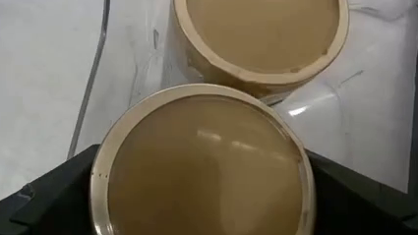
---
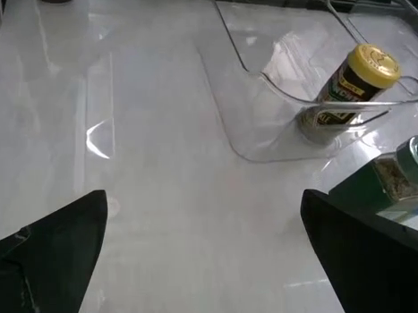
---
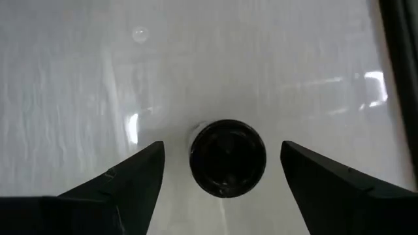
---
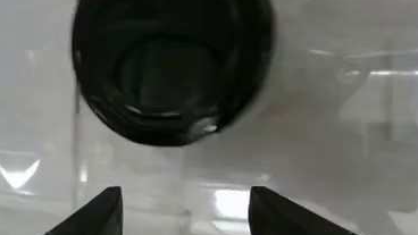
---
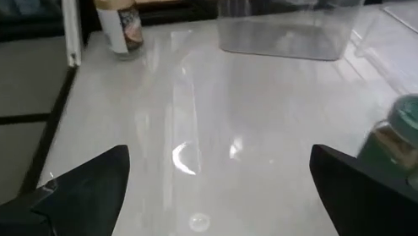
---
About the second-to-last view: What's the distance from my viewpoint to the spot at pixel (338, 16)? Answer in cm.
18

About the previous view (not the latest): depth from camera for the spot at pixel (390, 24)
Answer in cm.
17

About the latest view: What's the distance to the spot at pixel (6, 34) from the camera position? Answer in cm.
51

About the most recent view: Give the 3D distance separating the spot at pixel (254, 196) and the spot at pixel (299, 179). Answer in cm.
5

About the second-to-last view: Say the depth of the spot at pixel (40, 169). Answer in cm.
22

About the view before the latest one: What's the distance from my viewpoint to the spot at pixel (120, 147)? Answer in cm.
21

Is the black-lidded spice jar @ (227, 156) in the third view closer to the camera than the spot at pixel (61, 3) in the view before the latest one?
Yes

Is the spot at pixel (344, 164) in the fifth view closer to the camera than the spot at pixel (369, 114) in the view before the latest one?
Yes

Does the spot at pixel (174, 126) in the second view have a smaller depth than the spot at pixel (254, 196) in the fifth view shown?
No

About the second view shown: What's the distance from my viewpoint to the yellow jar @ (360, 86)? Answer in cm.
30

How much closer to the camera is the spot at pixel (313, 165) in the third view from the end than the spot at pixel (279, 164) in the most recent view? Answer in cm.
22

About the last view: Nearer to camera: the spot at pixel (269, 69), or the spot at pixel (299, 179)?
spot at pixel (299, 179)

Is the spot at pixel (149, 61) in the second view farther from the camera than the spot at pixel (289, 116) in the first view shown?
Yes

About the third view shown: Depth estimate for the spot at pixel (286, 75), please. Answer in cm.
24

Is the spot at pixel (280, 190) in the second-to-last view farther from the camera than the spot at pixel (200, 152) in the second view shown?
No

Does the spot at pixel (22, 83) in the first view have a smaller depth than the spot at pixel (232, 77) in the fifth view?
Yes

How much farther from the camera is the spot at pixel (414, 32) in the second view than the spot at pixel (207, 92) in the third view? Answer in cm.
38

